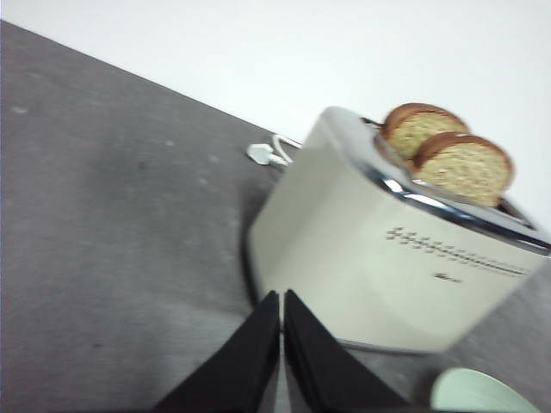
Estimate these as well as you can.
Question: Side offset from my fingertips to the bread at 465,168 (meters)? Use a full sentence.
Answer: The left/right gap between the gripper fingers and the bread at 465,168 measures 0.156 meters to the right.

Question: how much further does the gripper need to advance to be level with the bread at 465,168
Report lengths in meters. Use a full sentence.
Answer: Along where the gripper points, the separation between its tips and the bread at 465,168 is 0.222 meters.

